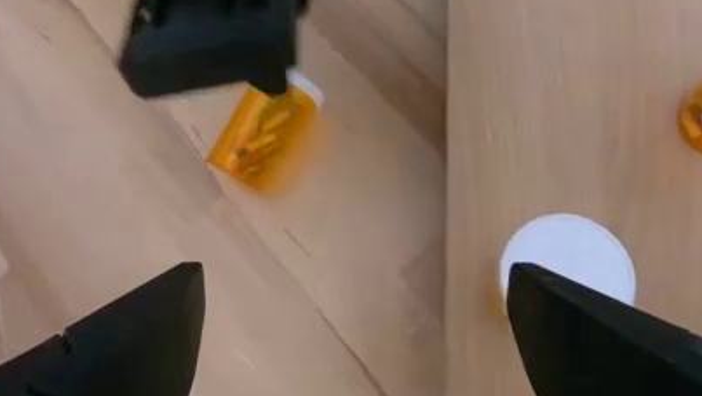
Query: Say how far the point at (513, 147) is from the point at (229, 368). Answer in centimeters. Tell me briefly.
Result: Roughly 19.6 cm.
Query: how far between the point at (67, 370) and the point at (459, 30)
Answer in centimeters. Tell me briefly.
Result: About 27.7 cm, straight-line.
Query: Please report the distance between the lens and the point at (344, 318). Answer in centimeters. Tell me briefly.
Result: Somewhere near 31.8 cm.
